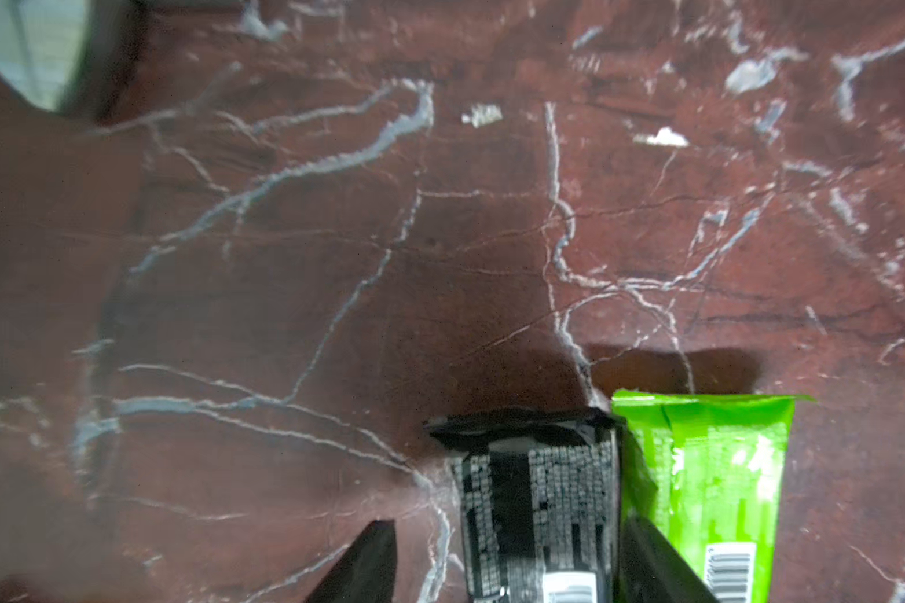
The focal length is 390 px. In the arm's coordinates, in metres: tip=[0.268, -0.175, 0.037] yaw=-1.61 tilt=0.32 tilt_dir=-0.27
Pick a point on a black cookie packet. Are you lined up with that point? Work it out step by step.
Black cookie packet: pixel (537, 477)
Spot straight below the gripper: (505, 509)
Gap right in the image ≈ 0.009 m
Gap up in the image ≈ 0.008 m
Image right, in the arm's axes = (cos(yaw), sin(yaw)) = (cos(-1.61), sin(-1.61)) = (-0.039, -0.999)
Image up, in the arm's axes = (-sin(yaw), cos(yaw)) = (0.999, -0.039)
Move = gap right × image right + gap up × image up = 0.009 × (-0.039, -0.999) + 0.008 × (0.999, -0.039) = (0.008, -0.009) m
Goal = tip + move = (0.268, -0.175) + (0.008, -0.009) = (0.276, -0.184) m
Length of the move = √(0.008² + (-0.009)²) = 0.012 m
Lined up (within 0.02 m)? 0.012 < 0.02, so yes
